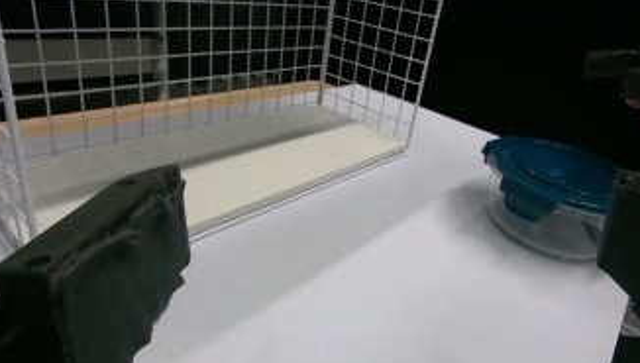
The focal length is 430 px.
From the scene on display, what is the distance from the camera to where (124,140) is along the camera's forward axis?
440mm

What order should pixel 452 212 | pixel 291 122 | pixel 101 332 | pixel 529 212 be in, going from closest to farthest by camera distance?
pixel 101 332 < pixel 529 212 < pixel 452 212 < pixel 291 122

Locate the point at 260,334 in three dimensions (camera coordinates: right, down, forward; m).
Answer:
(-0.035, 0.091, 0.259)

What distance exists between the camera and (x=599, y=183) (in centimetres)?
36.7

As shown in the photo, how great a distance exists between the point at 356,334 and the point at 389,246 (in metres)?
0.10

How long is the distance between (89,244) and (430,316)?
26.2 centimetres

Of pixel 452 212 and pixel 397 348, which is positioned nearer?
pixel 397 348

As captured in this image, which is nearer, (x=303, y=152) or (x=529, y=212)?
(x=529, y=212)

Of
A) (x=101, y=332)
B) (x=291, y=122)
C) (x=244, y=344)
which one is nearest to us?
(x=101, y=332)

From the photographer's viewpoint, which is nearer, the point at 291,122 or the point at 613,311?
the point at 613,311

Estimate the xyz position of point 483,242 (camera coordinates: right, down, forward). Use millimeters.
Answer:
(148, 55, 376)

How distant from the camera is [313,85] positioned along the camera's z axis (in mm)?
738

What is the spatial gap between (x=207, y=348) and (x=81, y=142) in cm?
28.3

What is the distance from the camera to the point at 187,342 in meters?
0.25

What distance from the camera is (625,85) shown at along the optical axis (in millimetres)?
351

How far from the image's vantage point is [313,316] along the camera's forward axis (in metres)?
0.28

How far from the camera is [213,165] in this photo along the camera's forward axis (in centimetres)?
40.8

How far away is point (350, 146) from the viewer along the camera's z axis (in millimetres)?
494

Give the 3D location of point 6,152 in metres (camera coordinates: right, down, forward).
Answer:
(-0.264, -0.025, 0.380)

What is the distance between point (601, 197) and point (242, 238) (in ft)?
0.98

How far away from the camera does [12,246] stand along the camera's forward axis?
29.8 cm

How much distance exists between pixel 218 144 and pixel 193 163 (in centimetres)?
5.0

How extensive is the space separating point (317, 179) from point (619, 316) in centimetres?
27.6
